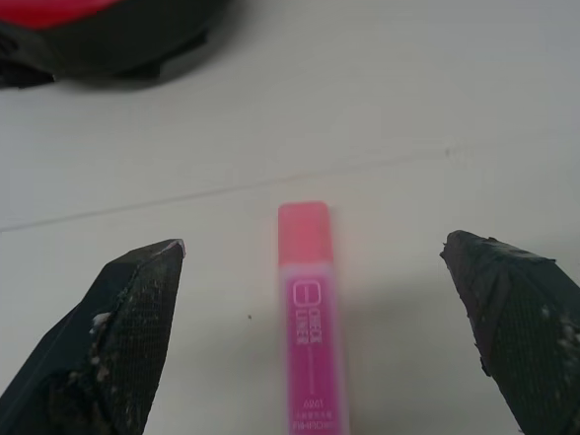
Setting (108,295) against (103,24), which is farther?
(103,24)

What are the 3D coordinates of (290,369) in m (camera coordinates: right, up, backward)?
(0.000, -0.059, -0.150)

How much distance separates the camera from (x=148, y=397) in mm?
75

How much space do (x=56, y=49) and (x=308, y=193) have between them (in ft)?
0.610

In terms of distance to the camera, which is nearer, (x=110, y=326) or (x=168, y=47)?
(x=110, y=326)

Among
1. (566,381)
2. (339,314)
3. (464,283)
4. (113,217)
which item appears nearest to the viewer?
(566,381)

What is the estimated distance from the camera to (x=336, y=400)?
143 millimetres

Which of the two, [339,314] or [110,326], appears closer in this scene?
[110,326]

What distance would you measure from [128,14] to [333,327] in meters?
0.221

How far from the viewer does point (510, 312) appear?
75 mm

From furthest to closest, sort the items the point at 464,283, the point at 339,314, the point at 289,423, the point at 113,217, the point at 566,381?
the point at 113,217, the point at 339,314, the point at 289,423, the point at 464,283, the point at 566,381

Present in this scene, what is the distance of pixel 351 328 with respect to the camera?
171 millimetres

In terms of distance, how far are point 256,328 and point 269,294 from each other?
18 millimetres

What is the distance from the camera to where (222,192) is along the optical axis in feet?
0.734

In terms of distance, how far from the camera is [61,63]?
0.253 metres

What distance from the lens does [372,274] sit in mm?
185

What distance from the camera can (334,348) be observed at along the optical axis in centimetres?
15.4

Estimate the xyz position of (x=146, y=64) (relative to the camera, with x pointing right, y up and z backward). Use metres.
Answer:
(-0.097, 0.104, -0.262)

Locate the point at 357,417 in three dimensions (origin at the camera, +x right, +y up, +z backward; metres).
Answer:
(0.026, -0.078, -0.150)

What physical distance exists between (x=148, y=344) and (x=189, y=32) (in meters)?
0.246

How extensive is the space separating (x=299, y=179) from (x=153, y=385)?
16.1 centimetres

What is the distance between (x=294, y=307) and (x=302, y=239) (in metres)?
0.033

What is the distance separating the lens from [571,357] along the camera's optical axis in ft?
0.198
